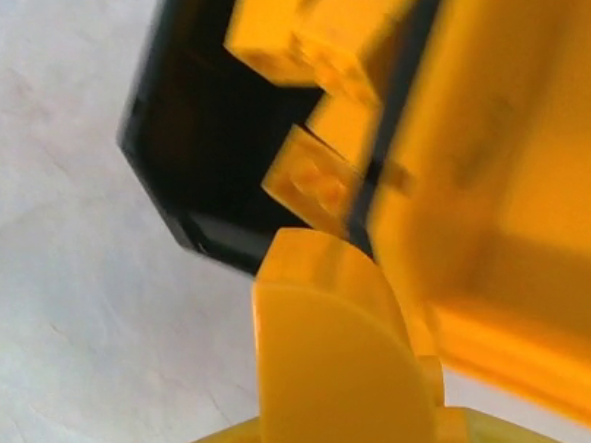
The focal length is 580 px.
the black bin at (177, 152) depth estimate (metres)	0.249
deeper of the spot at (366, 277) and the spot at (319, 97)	spot at (319, 97)
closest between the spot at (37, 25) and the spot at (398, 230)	spot at (398, 230)
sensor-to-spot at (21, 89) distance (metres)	0.429
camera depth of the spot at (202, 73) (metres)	0.246
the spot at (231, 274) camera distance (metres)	0.298
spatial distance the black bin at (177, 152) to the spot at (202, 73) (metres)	0.035
